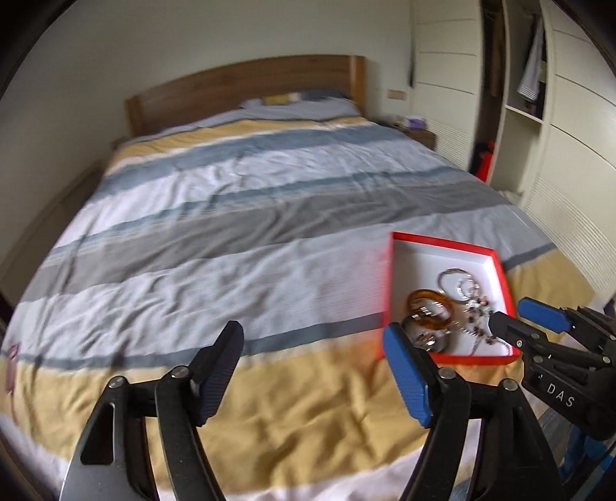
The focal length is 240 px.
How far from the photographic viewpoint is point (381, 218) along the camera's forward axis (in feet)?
1.560

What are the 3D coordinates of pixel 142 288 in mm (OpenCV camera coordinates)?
(-318, 48, 358)

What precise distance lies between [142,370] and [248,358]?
6.60 inches

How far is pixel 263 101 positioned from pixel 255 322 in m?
1.613

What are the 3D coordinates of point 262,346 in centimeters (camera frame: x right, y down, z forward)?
(-6.5, 10.7, 28.8)

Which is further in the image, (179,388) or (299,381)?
(299,381)

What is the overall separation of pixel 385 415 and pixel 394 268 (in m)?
0.229

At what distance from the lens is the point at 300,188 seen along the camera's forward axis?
600 mm

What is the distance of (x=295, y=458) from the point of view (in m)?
0.184

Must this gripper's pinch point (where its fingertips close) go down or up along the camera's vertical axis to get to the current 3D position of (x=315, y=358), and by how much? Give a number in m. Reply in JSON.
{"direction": "down", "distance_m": 0.081}

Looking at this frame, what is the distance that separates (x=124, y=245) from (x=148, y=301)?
0.838 ft

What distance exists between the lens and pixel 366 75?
1.441 metres

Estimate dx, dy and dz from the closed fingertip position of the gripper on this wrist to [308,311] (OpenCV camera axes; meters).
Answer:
(-0.006, 0.033, 0.196)

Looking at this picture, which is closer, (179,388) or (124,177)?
(179,388)

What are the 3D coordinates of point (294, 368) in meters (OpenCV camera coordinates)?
(-0.023, 0.126, 0.266)

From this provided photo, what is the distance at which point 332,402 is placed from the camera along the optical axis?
234 millimetres

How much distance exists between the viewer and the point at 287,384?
0.250 meters

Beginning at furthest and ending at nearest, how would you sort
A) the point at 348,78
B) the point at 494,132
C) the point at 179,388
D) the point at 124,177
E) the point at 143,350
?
1. the point at 348,78
2. the point at 494,132
3. the point at 124,177
4. the point at 143,350
5. the point at 179,388

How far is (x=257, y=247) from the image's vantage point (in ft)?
1.408

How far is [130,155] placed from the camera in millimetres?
992

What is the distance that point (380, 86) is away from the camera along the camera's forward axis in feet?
4.988

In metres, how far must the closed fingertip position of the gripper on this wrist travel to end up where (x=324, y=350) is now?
0.170

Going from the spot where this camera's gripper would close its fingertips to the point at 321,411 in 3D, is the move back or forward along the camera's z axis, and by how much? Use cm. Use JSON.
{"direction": "forward", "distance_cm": 9.6}

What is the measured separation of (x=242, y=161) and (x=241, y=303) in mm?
663

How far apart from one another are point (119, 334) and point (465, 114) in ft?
6.428

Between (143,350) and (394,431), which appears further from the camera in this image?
(143,350)

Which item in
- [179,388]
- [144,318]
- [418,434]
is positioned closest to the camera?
[179,388]
